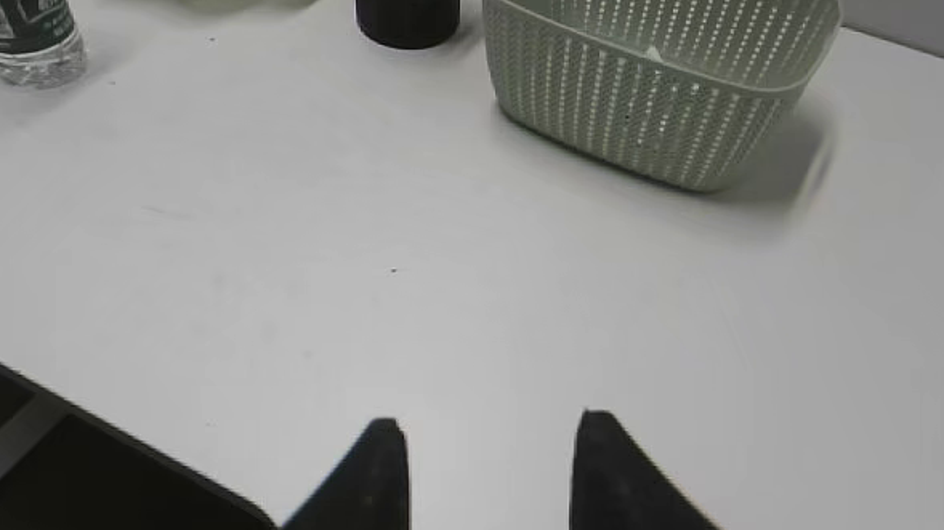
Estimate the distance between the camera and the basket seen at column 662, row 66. Approx. 42.8 cm
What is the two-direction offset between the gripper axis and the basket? 9.7 cm right, 1.8 cm up
